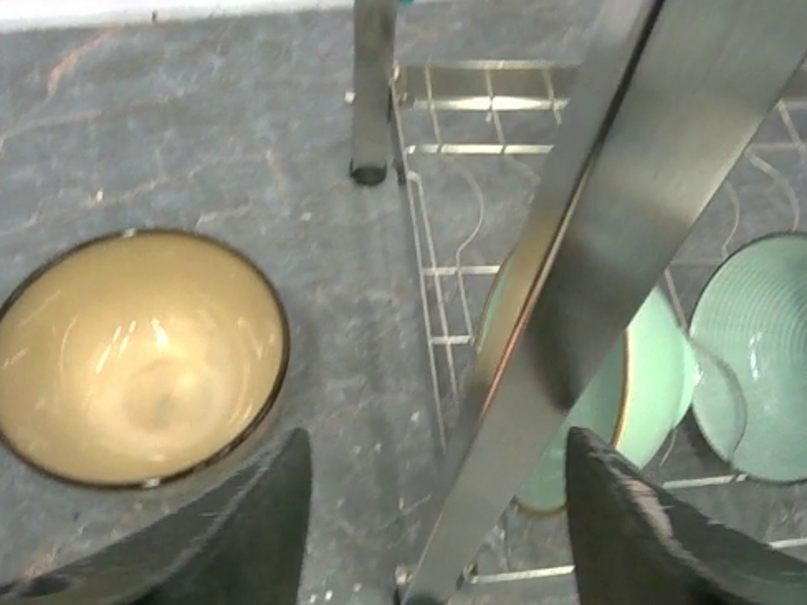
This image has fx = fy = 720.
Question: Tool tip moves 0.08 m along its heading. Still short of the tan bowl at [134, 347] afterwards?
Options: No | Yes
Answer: Yes

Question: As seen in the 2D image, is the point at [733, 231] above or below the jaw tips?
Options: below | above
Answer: above

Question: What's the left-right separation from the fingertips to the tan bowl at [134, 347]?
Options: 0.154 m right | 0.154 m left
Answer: 0.154 m left

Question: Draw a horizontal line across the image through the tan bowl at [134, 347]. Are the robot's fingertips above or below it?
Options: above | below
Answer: below

